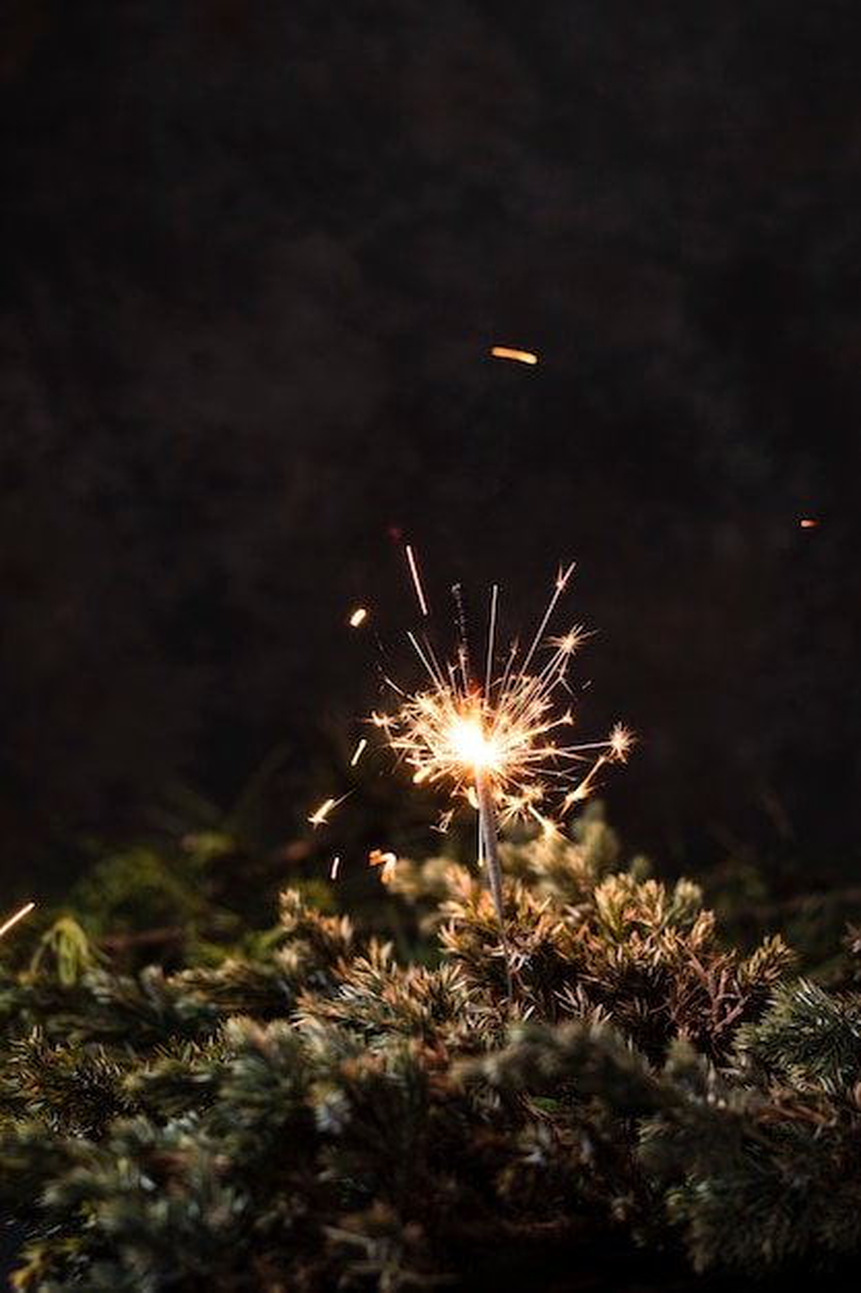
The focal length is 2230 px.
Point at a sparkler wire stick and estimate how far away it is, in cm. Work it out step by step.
Pixel: (496, 730)
Endpoints: (459, 585), (508, 998)
Apparent span = √((508 − 459)² + (998 − 585)²) = 416 px
Physical span ≈ 12.5 cm
Distance = focal length × physical span ÷ apparent span = 2230 × 12.5 ÷ 416 = 67.0 cm
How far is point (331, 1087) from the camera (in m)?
0.544
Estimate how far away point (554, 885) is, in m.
0.709
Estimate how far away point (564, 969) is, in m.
0.639
